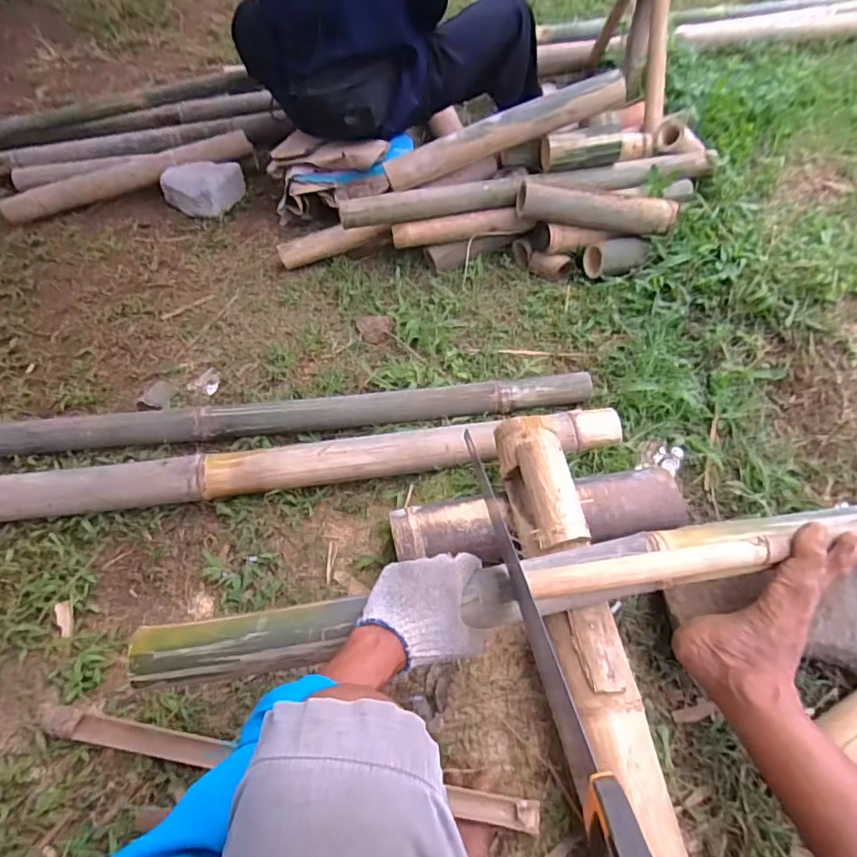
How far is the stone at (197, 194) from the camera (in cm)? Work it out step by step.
Endpoints: (161, 190), (246, 190)
Physical span ≈ 23.5 cm
Span in pixels = 246 - 161 = 85 px
Focal length ≈ 540 px
Depth = focal length × physical span / span in pixels = 540 × 23.5 / 85 = 149.3 cm
